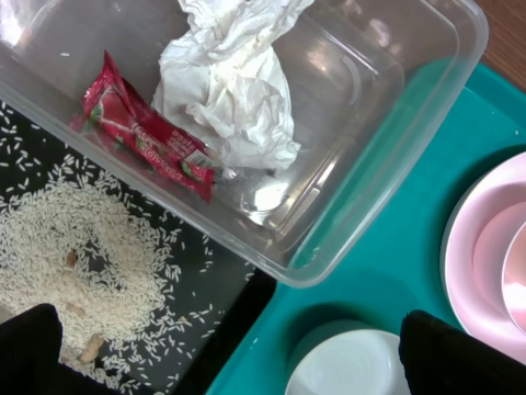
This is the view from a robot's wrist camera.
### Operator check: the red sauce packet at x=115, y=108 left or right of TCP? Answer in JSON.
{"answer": "left"}

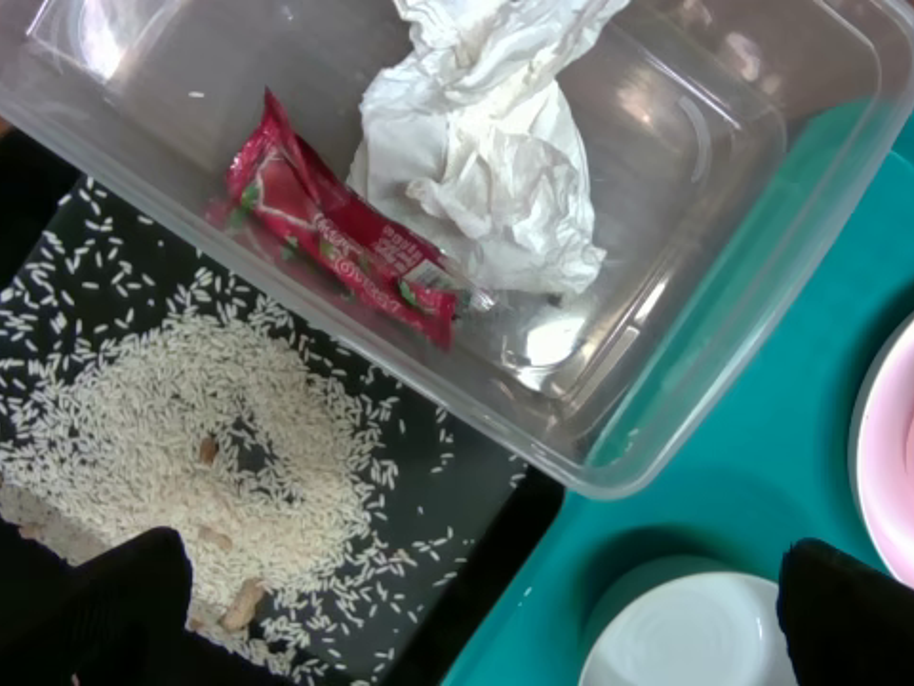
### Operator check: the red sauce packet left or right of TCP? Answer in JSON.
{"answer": "left"}

